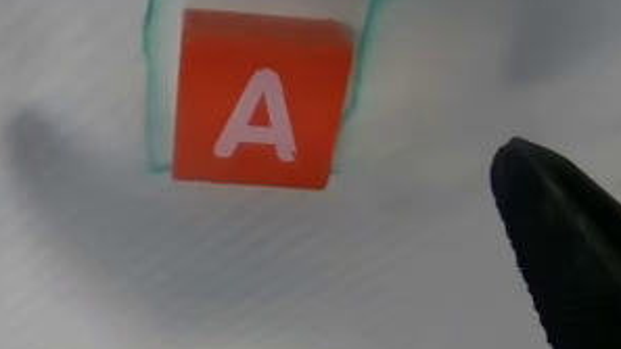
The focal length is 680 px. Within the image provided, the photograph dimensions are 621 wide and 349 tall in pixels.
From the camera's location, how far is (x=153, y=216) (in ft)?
0.477

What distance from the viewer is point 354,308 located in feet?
0.545

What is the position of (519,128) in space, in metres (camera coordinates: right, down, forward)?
(0.042, -0.009, 0.149)

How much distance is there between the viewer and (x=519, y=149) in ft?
0.412

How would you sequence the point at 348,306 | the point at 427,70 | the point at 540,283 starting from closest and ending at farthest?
the point at 540,283 → the point at 427,70 → the point at 348,306

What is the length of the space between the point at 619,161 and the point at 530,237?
4.7 cm

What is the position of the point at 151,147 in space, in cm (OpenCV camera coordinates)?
(-3.3, -0.6, 13.7)

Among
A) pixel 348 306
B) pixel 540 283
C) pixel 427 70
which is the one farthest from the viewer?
pixel 348 306

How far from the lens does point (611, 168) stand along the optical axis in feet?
0.516

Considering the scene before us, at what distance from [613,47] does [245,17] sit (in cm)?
7.2

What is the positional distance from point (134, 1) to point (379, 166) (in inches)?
2.41

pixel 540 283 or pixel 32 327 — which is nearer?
pixel 540 283

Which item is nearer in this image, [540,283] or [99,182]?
[540,283]

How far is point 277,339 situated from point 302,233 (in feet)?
0.104

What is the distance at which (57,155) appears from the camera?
5.29 inches

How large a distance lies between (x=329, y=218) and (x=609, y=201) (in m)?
0.058

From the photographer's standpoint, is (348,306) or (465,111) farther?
(348,306)

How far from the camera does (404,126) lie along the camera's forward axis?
0.144 metres

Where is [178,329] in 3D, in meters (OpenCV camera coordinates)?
(-0.032, 0.038, 0.162)

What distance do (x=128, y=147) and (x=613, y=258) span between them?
0.287 ft

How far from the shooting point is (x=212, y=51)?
11.5cm

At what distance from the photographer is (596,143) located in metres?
0.154

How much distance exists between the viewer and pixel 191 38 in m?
0.114
